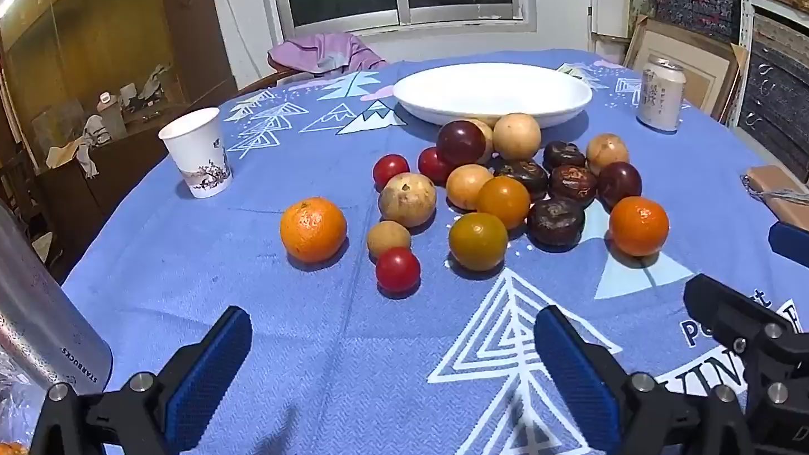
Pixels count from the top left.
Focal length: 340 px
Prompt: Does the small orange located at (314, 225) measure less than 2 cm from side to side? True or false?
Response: false

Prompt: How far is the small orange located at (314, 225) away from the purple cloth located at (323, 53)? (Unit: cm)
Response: about 106.2 cm

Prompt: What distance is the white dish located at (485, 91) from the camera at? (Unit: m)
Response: about 0.465 m

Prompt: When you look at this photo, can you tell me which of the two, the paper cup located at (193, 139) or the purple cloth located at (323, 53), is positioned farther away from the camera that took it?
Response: the purple cloth

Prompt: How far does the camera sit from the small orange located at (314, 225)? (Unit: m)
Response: about 0.223 m

